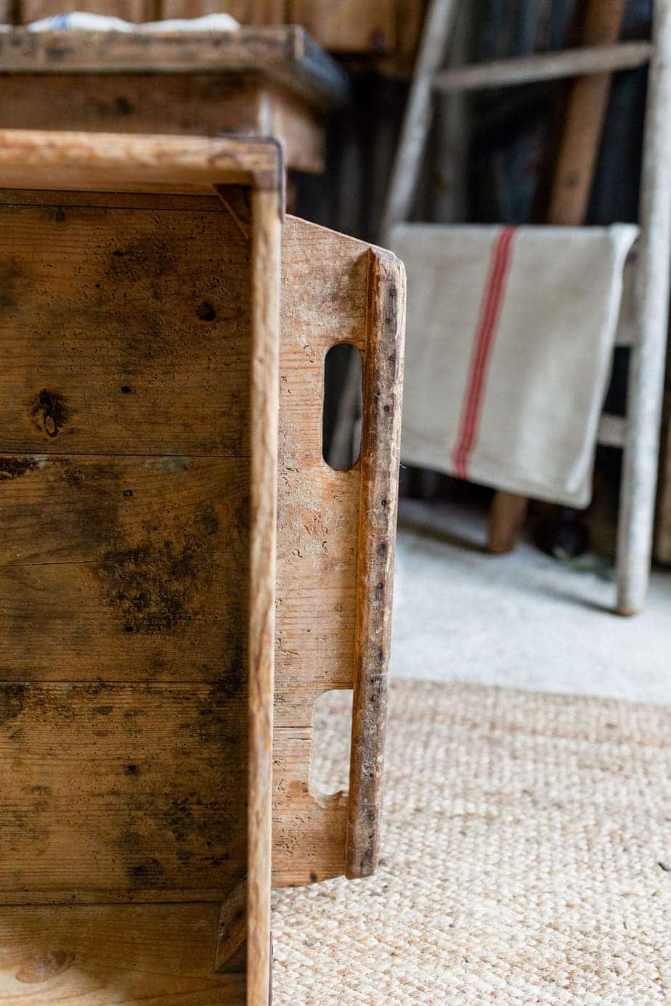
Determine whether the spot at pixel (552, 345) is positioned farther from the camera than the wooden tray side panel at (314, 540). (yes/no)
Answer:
Yes.
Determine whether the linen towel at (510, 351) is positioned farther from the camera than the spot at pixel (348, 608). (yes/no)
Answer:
Yes.
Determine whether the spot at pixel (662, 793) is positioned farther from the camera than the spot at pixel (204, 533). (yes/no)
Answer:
Yes.
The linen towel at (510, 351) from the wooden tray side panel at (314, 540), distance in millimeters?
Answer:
699
